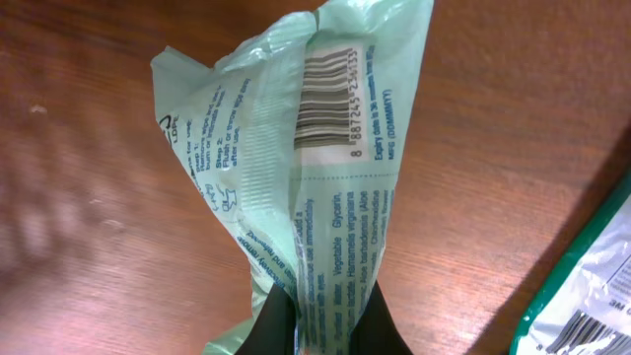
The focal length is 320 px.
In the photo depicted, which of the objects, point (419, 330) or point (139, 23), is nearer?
point (139, 23)

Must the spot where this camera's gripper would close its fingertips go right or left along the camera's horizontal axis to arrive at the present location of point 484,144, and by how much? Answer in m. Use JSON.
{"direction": "right", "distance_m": 0.085}

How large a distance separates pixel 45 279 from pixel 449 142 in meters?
0.244

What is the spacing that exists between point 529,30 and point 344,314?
0.510 feet

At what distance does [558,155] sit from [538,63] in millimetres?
46

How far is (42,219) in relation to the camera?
0.181m

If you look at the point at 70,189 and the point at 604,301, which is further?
the point at 70,189

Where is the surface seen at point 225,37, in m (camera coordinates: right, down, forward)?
(-0.044, -0.068, 0.155)

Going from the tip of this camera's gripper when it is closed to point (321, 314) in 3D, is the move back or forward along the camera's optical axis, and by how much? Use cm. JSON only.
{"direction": "back", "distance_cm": 2.4}

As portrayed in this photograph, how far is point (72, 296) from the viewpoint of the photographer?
0.629 ft

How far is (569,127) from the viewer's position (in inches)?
6.10

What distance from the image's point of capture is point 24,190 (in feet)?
0.584

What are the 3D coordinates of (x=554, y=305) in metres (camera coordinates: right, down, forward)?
(0.124, 0.066, 0.165)

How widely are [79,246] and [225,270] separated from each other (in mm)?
87

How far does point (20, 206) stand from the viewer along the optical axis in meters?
0.180

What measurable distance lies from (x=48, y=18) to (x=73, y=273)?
140 mm

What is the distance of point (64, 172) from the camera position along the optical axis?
6.86 inches

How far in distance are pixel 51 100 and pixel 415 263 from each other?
21.2 centimetres

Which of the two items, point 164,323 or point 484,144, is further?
point 164,323

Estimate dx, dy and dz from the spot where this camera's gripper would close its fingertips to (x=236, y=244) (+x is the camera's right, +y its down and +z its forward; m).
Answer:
(-0.044, 0.003, 0.083)

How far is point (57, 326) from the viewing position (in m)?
0.197

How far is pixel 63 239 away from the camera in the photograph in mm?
184

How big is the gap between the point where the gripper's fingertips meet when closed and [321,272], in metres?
0.026

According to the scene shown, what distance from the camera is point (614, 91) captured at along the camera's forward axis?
0.150 m

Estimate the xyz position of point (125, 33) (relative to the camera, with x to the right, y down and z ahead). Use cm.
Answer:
(-9.4, -7.2, 15.7)
